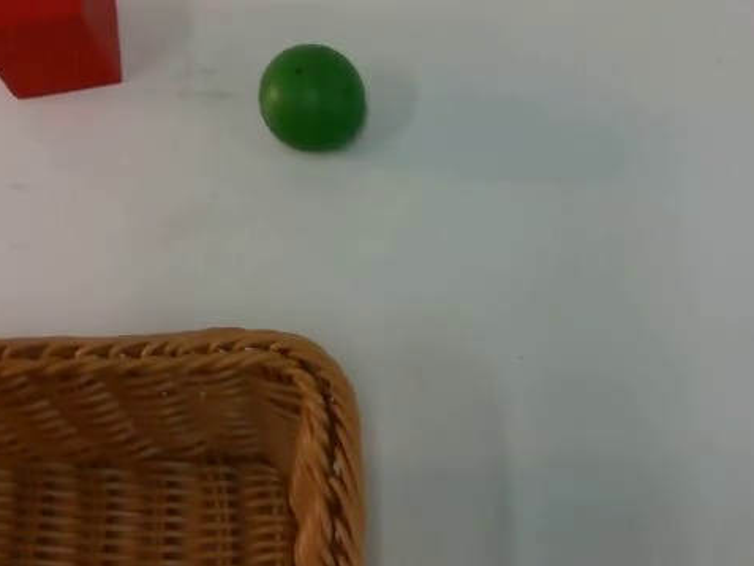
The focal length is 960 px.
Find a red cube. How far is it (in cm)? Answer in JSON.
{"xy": [43, 45], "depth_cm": 41.5}
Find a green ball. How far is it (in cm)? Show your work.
Location: (313, 97)
Opposite edges: (258, 98), (365, 98)
Apparent size = 365 − 258 = 107 px
Actual size ≈ 4.5 cm
Depth = focal length × actual size ÷ apparent size = 960 × 4.5 ÷ 107 = 40.4 cm
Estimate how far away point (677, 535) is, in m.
0.368
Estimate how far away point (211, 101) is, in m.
0.443
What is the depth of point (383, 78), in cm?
44.5
